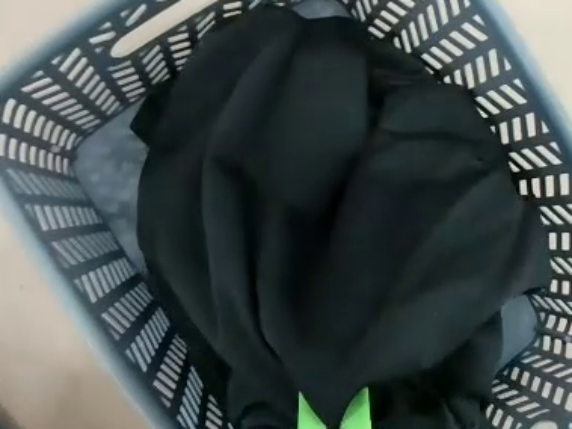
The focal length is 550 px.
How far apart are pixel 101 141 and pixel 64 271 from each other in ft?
0.44

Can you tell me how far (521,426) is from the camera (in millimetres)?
284

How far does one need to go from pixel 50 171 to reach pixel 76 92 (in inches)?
1.79

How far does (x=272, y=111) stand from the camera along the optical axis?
24.6 centimetres

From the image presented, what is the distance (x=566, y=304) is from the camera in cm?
30.8

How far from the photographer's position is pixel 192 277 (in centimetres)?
22.4

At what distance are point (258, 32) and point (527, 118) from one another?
13.9 cm

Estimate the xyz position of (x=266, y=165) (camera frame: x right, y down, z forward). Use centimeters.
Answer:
(-0.9, -2.1, 23.3)

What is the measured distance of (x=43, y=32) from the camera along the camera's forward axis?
0.31m

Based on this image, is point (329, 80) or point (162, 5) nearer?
point (162, 5)

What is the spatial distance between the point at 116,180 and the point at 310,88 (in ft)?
0.45

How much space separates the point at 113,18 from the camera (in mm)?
208

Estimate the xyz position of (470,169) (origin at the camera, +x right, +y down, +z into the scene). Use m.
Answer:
(0.078, -0.019, 0.223)

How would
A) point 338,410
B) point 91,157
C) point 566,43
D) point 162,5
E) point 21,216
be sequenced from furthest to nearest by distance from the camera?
point 566,43, point 91,157, point 162,5, point 21,216, point 338,410

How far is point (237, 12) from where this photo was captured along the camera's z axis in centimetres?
28.5

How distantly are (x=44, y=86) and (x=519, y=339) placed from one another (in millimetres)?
332

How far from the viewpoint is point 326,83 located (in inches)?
9.83

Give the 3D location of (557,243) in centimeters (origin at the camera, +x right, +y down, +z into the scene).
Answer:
(15.3, 1.6, 28.2)

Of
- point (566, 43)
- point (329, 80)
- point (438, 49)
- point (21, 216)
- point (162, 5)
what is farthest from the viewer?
point (566, 43)

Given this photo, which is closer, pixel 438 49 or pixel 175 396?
pixel 175 396

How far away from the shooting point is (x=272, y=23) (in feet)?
0.87

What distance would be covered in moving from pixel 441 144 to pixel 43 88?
178 millimetres

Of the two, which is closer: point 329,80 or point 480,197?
point 480,197
